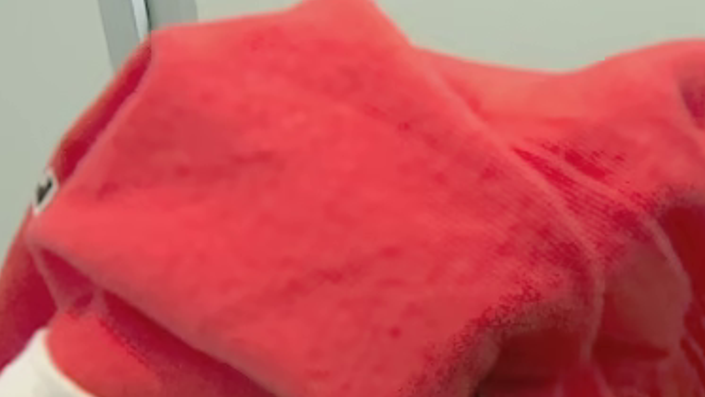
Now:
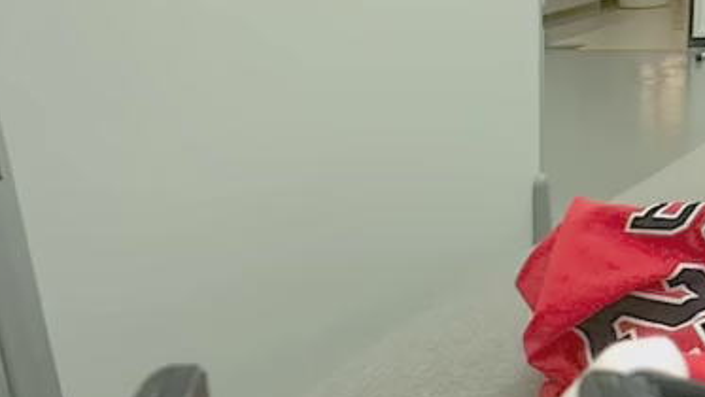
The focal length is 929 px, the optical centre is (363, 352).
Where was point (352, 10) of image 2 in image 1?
[529, 25]
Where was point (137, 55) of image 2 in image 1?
hidden
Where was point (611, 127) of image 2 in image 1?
out of view
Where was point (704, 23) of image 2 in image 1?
out of view
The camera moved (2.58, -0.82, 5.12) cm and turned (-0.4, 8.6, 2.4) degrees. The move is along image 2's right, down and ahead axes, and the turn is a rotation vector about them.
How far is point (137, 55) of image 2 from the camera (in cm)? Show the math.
Match in image 1: hidden, so can't triangulate
Depth by eye: about 79.3 cm
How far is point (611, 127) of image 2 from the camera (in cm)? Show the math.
Match in image 1: out of view, so can't triangulate
Depth by eye: about 298.2 cm
